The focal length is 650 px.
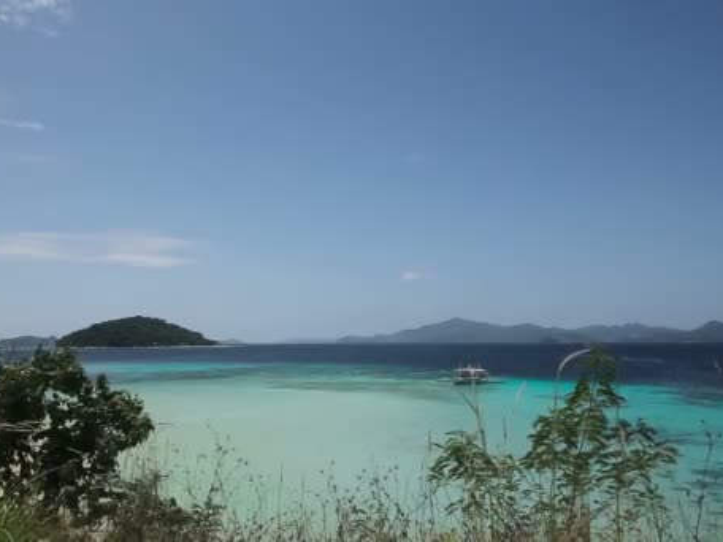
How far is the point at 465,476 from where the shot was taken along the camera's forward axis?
416 cm

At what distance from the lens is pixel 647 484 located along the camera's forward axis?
3542 millimetres

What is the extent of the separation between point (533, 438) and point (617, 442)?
47cm

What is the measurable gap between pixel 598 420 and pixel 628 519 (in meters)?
0.55

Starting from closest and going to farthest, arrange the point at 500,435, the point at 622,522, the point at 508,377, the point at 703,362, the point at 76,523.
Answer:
1. the point at 622,522
2. the point at 76,523
3. the point at 500,435
4. the point at 508,377
5. the point at 703,362

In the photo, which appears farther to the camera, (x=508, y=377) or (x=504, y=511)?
(x=508, y=377)

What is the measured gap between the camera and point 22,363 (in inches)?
237

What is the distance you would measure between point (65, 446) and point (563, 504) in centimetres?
407

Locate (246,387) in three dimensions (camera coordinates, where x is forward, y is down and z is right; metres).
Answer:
(48.22, 8.64, -8.50)

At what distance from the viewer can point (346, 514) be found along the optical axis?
4773 millimetres

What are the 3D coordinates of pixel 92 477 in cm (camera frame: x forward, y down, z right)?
(544, 173, -224)

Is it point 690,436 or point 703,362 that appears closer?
point 690,436

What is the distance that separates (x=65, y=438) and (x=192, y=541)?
1635 millimetres

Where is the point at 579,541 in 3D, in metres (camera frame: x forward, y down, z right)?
(3.43, 1.43, 1.15)

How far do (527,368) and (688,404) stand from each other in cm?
4130

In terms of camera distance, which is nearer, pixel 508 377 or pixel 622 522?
pixel 622 522

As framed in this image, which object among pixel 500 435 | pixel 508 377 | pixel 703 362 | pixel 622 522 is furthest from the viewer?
pixel 703 362

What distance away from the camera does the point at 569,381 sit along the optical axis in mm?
52119

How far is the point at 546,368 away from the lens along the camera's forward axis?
242ft

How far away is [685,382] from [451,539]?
1671mm

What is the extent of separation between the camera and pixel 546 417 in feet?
12.6

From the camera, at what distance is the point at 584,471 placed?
11.9ft

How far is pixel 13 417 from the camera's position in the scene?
222 inches
